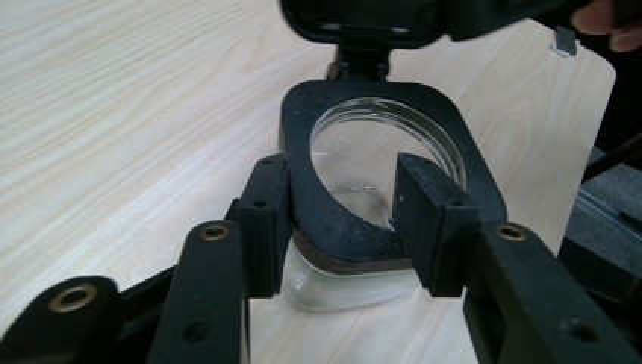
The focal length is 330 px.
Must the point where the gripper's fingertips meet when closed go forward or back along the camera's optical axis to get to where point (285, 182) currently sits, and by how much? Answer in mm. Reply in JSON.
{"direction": "back", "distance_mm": 20}

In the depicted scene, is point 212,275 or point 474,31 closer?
point 212,275

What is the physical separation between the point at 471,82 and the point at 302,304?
0.237m

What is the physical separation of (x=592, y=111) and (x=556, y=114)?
0.044m

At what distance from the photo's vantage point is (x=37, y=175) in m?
0.174

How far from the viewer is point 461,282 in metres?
0.080

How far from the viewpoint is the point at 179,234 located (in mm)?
171

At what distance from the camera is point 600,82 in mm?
323

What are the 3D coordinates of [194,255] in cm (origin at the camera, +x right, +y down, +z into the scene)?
(-2.5, 1.5, 6.5)

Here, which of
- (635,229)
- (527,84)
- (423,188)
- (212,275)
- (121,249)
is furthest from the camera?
(635,229)

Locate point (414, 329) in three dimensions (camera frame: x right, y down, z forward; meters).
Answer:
(0.048, 0.076, 0.168)

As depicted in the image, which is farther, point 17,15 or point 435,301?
point 17,15

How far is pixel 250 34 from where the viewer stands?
0.870ft

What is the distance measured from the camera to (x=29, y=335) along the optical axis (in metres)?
0.048

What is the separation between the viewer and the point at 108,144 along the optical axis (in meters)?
0.191

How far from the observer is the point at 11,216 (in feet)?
0.529

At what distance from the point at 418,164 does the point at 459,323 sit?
120 mm

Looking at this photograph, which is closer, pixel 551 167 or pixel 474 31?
pixel 474 31

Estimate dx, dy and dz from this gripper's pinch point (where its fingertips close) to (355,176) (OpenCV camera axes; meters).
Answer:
(0.012, -0.005, 0.099)

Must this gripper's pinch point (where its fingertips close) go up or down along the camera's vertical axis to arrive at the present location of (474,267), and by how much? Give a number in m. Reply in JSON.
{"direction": "down", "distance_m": 0.017}

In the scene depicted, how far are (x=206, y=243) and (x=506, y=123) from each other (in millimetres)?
270

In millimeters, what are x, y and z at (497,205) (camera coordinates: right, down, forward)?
(60, 8, 111)

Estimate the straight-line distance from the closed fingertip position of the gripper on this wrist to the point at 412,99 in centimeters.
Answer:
4.5

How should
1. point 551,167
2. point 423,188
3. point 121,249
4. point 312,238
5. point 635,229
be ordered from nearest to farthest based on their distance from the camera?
point 423,188
point 312,238
point 121,249
point 551,167
point 635,229

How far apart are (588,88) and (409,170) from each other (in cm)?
33.2

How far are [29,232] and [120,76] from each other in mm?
113

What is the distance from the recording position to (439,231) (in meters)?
0.076
